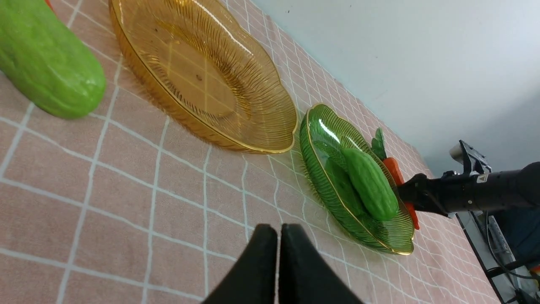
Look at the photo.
Need depth of point (x=12, y=220) from the camera.
0.197 metres

Find the depth of point (x=438, y=187).
0.617 metres

I want to know how far point (x=348, y=109) is from the camera.
0.843 metres

I'd like the distance from the camera to point (x=105, y=130).
0.277 metres

Which of these two is further from the camera: point (x=382, y=88), point (x=343, y=172)?
Point (x=382, y=88)

Could you estimate how far point (x=358, y=290) is from the camera?
0.440 metres

dist point (x=438, y=187) to point (x=343, y=172)?
0.162 metres

